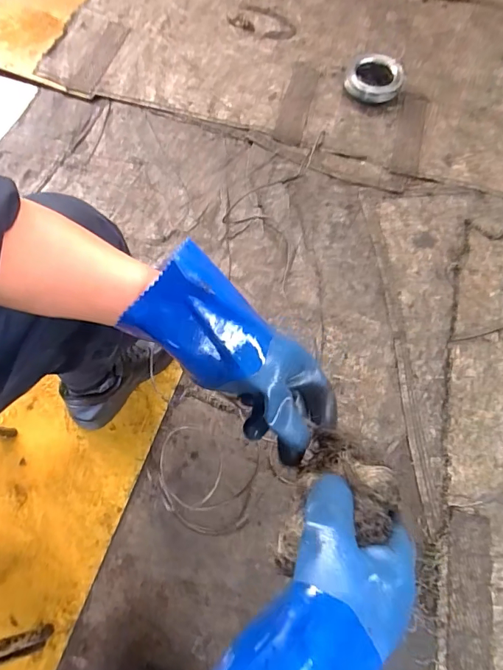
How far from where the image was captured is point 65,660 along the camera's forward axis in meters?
0.664

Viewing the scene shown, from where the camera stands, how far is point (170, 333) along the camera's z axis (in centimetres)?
35.4

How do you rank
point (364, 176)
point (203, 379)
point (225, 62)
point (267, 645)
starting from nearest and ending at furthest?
point (267, 645) < point (203, 379) < point (364, 176) < point (225, 62)

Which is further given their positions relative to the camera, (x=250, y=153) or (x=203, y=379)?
(x=250, y=153)

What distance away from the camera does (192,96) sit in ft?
3.450

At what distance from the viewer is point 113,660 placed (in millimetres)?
678

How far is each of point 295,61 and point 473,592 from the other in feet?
4.233

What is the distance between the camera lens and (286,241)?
0.938 metres

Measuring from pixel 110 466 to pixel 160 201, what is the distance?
0.583 metres

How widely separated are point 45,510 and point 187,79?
106.5cm

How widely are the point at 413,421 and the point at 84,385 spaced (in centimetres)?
59.9

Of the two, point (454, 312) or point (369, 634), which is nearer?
point (369, 634)

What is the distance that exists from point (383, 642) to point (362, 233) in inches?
32.43

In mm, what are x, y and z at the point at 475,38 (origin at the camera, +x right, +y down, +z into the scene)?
(666, -888, 1192)

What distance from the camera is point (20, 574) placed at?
2.287ft

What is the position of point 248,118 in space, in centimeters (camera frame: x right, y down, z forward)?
(-0.8, -56.7, 105.3)

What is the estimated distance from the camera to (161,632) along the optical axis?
699 mm

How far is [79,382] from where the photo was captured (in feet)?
2.148

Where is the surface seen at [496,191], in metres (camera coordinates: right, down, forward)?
(0.600, -0.357, 1.002)

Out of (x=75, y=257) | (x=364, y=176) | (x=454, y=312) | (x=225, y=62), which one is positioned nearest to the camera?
(x=75, y=257)

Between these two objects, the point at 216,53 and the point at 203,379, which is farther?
the point at 216,53

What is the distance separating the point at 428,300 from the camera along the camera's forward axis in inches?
35.48

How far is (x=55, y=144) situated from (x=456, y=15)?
1.241 m
